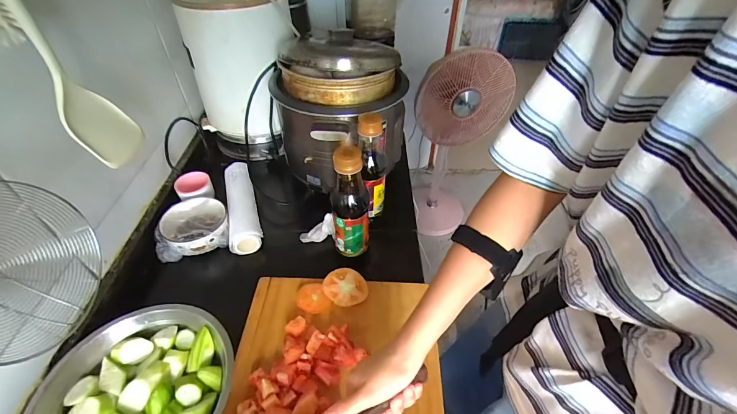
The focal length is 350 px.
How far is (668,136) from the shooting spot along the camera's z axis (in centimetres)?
20.4

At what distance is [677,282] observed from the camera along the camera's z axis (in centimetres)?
20.6

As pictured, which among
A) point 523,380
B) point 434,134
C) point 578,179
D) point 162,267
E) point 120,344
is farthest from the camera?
point 434,134

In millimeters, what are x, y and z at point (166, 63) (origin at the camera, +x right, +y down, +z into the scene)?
(-446, -317, 765)

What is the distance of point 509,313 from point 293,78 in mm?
542

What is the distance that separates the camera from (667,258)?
8.26 inches

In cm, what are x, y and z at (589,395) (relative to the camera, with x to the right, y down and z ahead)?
(20.3, 17.3, 31.9)

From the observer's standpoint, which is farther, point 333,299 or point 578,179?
point 333,299

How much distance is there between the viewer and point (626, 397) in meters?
0.299

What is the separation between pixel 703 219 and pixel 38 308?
633mm

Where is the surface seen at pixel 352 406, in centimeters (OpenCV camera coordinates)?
(-1.7, 21.0, 36.4)

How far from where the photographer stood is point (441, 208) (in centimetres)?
201.0

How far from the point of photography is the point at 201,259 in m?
0.671

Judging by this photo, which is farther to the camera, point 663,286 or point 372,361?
point 372,361

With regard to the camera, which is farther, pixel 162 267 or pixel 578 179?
pixel 162 267

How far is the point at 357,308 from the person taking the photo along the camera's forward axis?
0.561 m

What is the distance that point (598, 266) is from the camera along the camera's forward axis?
0.266 metres

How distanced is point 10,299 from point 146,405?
0.199 metres

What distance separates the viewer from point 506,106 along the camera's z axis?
142.3cm

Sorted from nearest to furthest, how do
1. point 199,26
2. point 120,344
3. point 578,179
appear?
point 578,179 → point 120,344 → point 199,26

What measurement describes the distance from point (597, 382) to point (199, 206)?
27.45 inches

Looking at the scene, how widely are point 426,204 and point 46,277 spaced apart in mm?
1818

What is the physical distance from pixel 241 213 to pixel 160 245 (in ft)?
0.511
